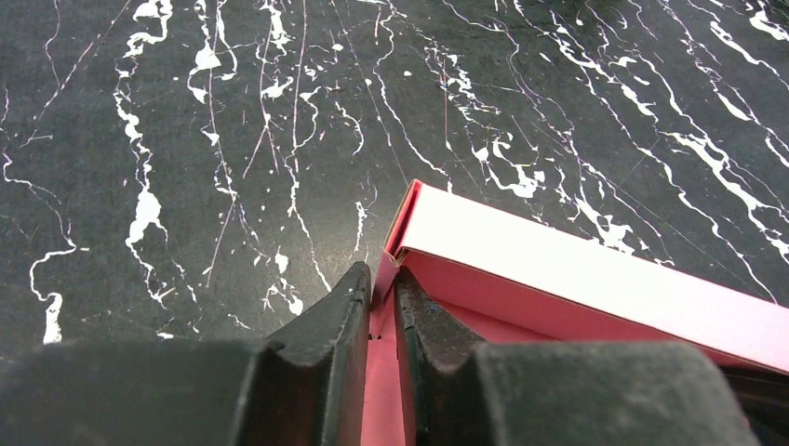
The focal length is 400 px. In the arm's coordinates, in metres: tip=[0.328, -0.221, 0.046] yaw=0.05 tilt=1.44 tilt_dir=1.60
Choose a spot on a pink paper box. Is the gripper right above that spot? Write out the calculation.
Pink paper box: at (527, 281)
Going straight down, the gripper lands at: (380, 274)
Gap right in the picture ≈ 0.032 m
Gap up in the picture ≈ -0.023 m
Picture right, in the arm's axes = (cos(yaw), sin(yaw)) = (cos(0.05), sin(0.05)) = (0.999, 0.050)
Picture up, in the arm's axes = (-sin(yaw), cos(yaw)) = (-0.050, 0.999)
Move = gap right × picture right + gap up × picture up = 0.032 × (0.999, 0.050) + (-0.023) × (-0.050, 0.999) = (0.033, -0.021) m
New position = tip + move = (0.328, -0.221) + (0.033, -0.021) = (0.361, -0.242) m
Distance to move = √(0.033² + (-0.021)²) = 0.039 m
Lined up (within 0.02 m)? 0.039 ≥ 0.02, so no
